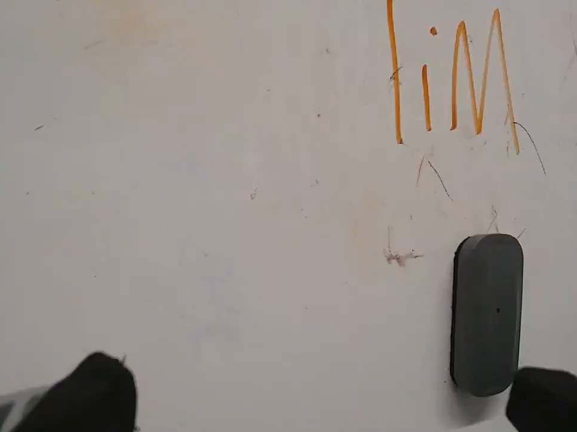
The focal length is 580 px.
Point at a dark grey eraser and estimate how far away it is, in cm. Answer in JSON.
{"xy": [486, 271], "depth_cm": 43.1}
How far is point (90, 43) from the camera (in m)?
0.30
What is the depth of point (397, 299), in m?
0.42
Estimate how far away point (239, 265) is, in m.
0.35
